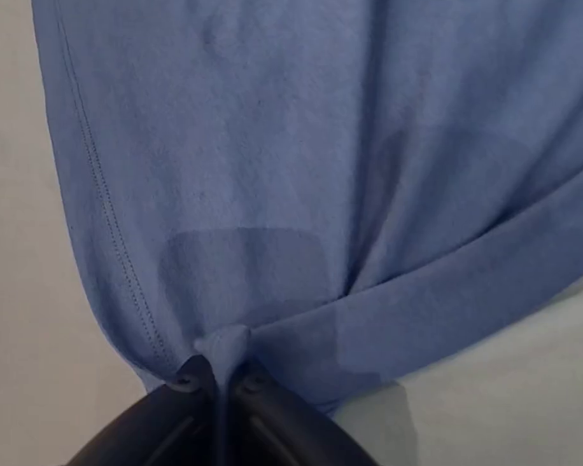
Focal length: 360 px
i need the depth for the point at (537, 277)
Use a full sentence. From the lens, the point at (537, 277) is about 0.113 metres away.
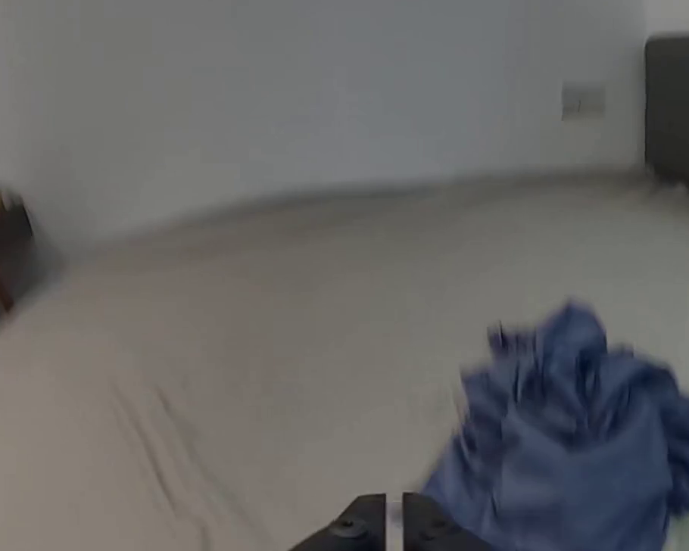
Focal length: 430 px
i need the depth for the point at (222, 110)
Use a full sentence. From the lens, the point at (222, 110) is about 1.249 metres away.
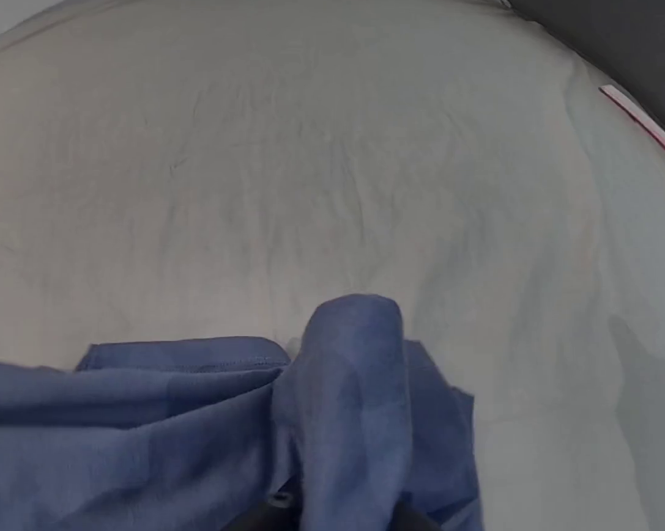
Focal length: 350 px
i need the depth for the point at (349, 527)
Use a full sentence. From the lens, the point at (349, 527) is about 0.067 metres away.
